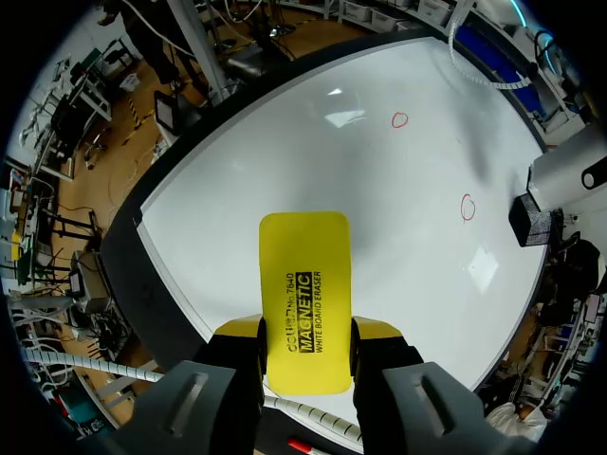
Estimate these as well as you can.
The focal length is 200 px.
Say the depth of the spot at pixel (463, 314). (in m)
about 0.192 metres

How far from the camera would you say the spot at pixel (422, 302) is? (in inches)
about 7.7 inches

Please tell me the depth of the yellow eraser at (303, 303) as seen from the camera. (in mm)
about 90 millimetres

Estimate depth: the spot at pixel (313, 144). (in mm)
about 224 millimetres

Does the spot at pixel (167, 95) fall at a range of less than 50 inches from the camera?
yes

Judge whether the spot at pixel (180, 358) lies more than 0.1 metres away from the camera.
yes

